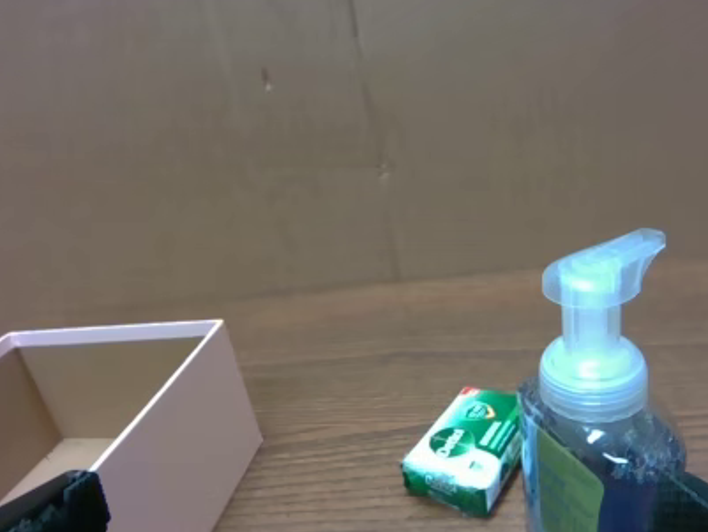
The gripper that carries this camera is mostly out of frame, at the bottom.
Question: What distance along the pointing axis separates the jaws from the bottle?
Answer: About 10.5 centimeters.

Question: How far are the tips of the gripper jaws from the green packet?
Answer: About 25.1 centimeters.

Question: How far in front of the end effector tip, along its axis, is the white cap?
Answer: About 11.9 centimeters.

